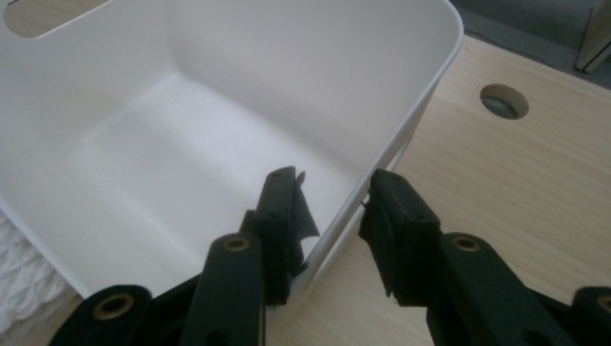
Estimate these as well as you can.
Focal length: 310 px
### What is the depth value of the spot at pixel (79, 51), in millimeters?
Approximately 245 millimeters.

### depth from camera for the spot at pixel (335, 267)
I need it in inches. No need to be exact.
9 inches from the camera.

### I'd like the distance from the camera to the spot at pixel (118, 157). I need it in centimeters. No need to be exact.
I'd estimate 26 centimeters.

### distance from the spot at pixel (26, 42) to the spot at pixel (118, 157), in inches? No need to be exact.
roughly 4 inches

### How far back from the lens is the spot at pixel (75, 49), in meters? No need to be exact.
It's 0.24 meters away.

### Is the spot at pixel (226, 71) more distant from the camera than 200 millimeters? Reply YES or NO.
YES

